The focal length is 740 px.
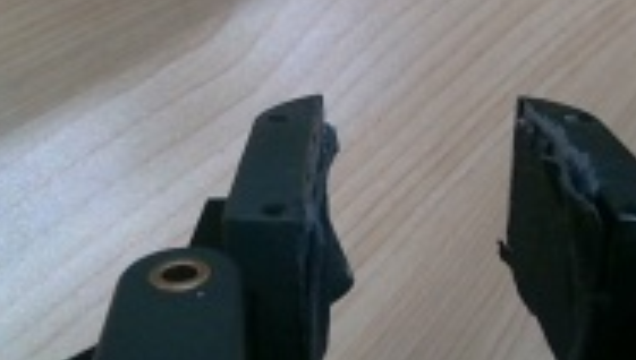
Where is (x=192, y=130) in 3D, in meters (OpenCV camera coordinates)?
(-0.032, -0.013, 0.191)

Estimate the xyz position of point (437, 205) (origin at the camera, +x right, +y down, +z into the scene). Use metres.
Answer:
(0.034, 0.007, 0.212)

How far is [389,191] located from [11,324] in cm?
10.1

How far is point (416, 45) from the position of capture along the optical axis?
0.229m

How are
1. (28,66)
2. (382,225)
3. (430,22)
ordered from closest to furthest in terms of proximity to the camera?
(28,66) → (382,225) → (430,22)

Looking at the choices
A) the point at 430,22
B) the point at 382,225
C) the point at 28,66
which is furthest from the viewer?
the point at 430,22

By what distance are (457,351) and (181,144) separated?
0.298 feet

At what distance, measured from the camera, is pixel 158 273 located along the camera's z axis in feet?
0.248

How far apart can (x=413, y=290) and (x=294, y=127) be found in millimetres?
110

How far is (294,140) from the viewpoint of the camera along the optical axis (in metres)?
0.096

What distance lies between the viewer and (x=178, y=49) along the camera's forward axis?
0.645ft

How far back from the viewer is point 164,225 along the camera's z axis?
0.589 ft

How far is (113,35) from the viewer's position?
0.191m

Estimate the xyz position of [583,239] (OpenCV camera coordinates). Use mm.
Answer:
(30, 7, 83)

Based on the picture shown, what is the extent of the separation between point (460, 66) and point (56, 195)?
12.8cm

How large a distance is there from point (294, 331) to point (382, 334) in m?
0.116

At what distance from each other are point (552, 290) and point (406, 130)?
12.8 centimetres

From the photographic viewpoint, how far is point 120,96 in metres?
0.186

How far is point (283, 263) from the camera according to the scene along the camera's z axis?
0.255 feet

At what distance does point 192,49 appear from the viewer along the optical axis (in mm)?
199

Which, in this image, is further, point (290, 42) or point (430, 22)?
point (430, 22)

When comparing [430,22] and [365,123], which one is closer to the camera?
[365,123]

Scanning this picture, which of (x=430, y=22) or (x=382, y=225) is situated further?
(x=430, y=22)
